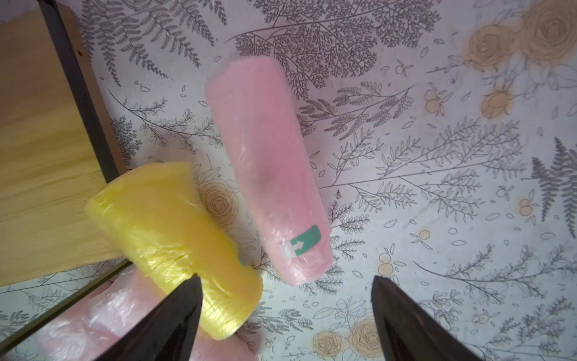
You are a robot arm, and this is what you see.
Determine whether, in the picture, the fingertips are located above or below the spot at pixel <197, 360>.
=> Above.
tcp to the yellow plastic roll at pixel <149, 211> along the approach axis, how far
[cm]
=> 5.5cm.
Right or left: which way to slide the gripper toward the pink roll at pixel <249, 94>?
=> Left.
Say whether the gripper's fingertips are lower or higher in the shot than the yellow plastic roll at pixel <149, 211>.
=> Lower.
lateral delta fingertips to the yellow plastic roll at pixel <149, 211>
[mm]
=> Left 97mm.
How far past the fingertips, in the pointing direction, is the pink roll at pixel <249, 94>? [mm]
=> 79mm.
